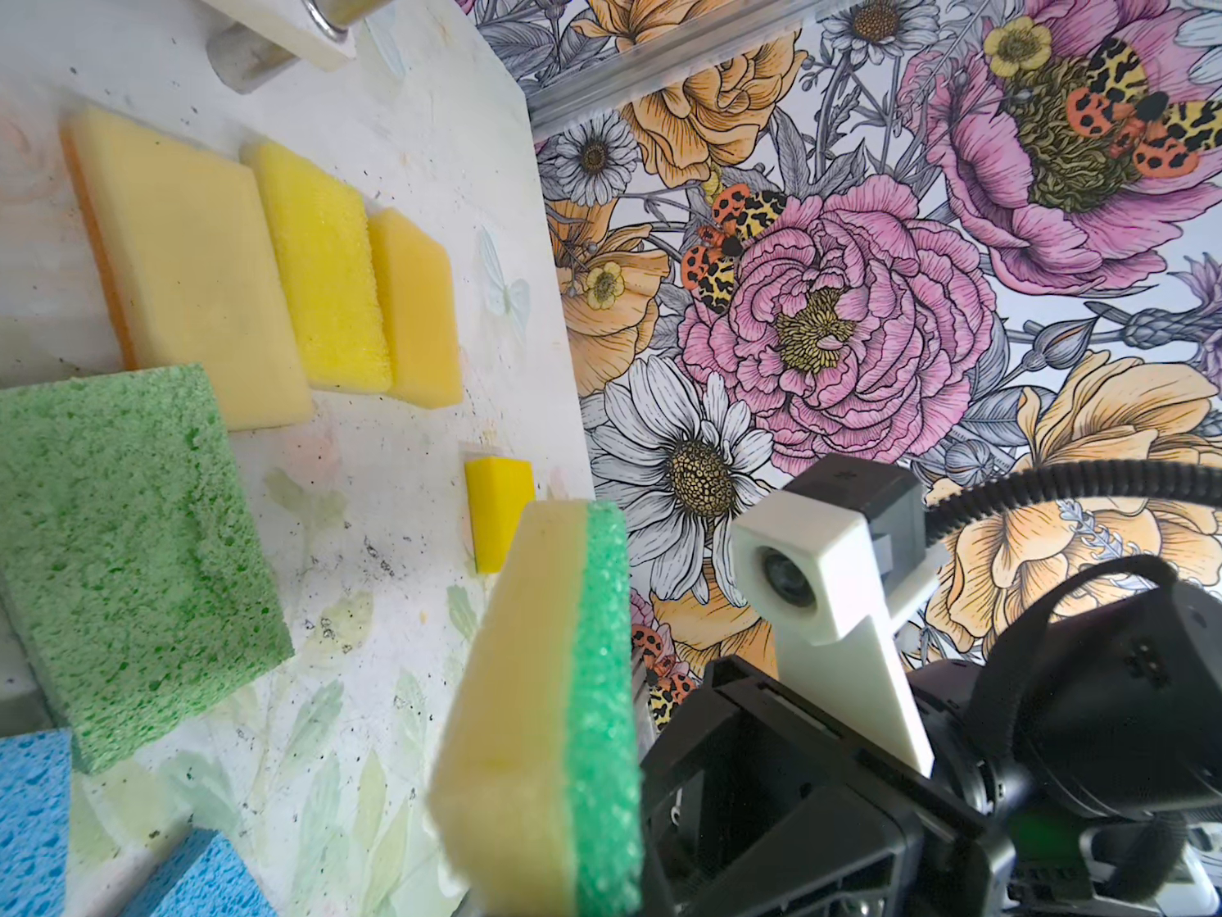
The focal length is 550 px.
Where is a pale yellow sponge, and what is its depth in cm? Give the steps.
Pixel: (170, 202)
Opposite edges: (105, 289), (271, 243)
Apparent size = √((271 - 105)² + (289 - 243)²) = 172 px
Actual size ≈ 7.0 cm
Depth = focal length × actual size / apparent size = 550 × 7.0 / 172 = 22.4 cm
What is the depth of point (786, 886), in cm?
13.4
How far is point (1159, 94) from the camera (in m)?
0.57
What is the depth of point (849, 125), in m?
0.67
